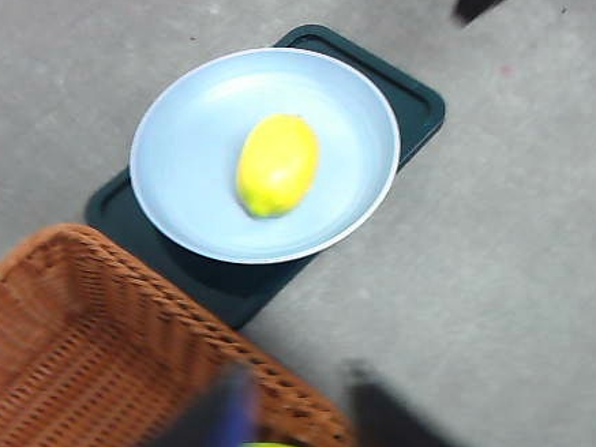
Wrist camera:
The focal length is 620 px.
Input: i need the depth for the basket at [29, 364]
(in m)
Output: roughly 0.42 m
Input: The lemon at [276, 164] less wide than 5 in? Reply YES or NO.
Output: YES
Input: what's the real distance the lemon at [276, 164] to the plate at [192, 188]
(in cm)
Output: roughly 9 cm
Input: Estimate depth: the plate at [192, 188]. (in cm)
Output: roughly 48 cm
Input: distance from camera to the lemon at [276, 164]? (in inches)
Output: roughly 17 in
